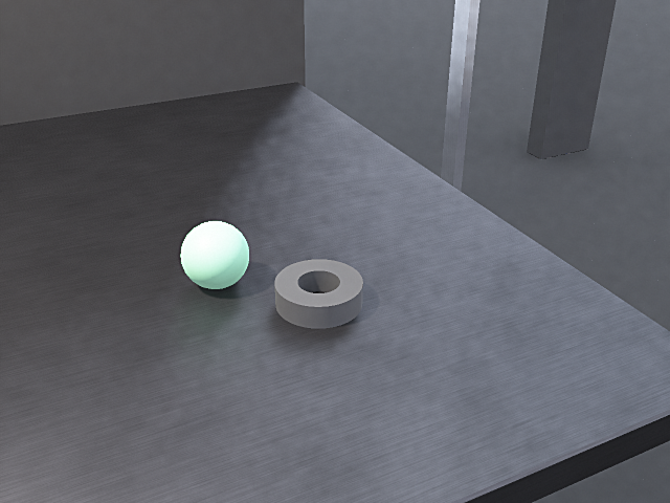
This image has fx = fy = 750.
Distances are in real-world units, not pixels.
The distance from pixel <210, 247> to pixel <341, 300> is 11 cm.
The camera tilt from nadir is 60°.
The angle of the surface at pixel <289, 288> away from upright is 90°.
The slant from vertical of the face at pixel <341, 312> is 0°.
